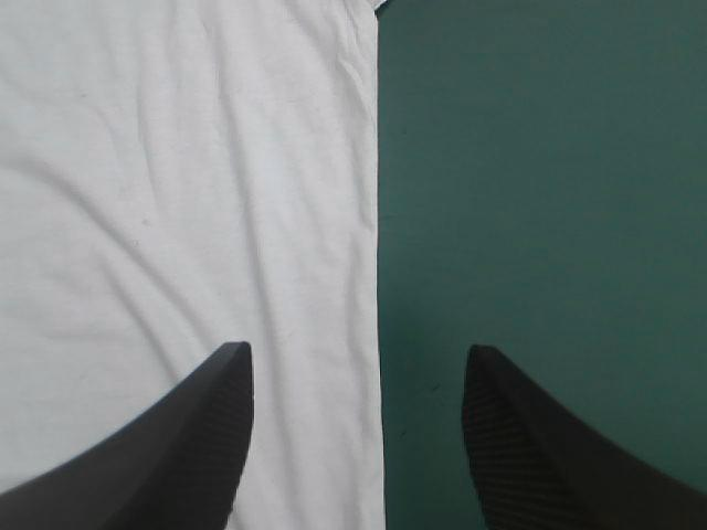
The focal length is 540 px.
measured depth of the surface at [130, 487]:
7 centimeters
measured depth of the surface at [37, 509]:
6 centimeters
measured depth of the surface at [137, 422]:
8 centimeters
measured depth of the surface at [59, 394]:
32 centimeters
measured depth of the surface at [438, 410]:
32 centimeters
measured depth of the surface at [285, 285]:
32 centimeters
